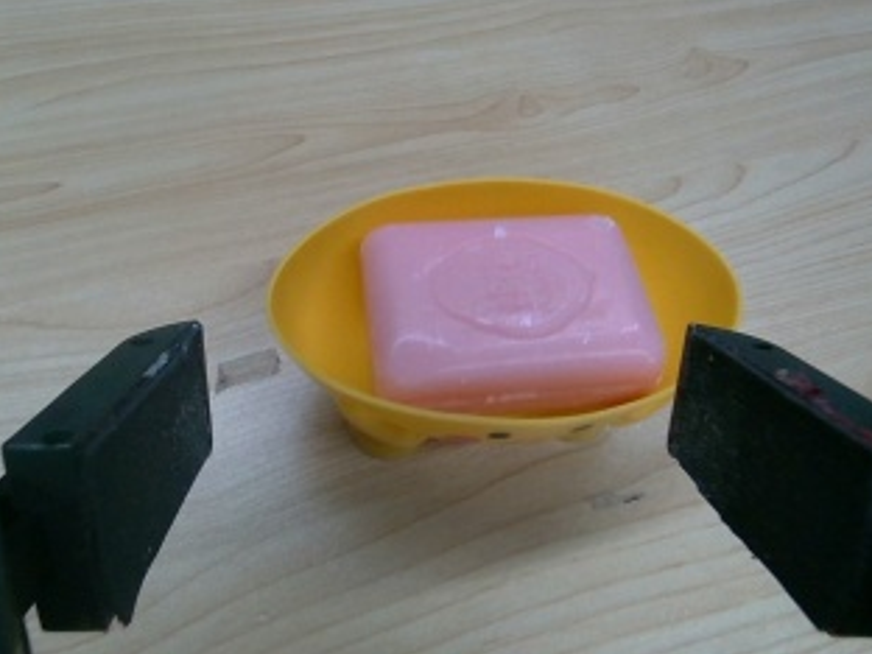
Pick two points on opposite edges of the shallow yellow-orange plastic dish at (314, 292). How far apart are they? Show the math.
True size ≈ 12.5 cm
Opposite edges: (276, 329), (738, 294)
Size in the image = √((738 − 276)² + (329 − 294)²) = 463 px
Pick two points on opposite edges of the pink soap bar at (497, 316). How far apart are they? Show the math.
True size ≈ 7.4 cm
Opposite edges: (370, 322), (649, 310)
Size in the image = √((649 − 370)² + (322 − 310)²) = 279 px
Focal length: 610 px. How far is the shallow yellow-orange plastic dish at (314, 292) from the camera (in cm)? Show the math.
Distance = focal length × true size ÷ size in the image = 610 × 12.5 ÷ 463 = 16.5 cm
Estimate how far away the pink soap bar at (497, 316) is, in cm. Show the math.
Distance = focal length × true size ÷ size in the image = 610 × 7.4 ÷ 279 = 16.2 cm
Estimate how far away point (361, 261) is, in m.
0.17
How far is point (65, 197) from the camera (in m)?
0.23
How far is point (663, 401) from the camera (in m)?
0.15
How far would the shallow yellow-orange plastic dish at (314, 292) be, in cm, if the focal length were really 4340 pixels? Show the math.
Distance = focal length × true size ÷ size in the image = 4340 × 12.5 ÷ 463 = 117.2 cm
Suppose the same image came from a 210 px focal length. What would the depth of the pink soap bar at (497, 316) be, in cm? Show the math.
Distance = focal length × true size ÷ size in the image = 210 × 7.4 ÷ 279 = 5.6 cm
